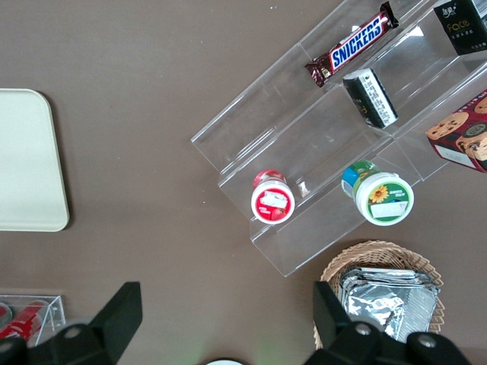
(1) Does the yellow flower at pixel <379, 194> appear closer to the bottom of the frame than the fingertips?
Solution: no
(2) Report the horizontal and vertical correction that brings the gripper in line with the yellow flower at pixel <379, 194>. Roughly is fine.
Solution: right: 144mm / up: 23mm
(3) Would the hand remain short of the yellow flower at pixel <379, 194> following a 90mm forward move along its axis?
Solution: yes
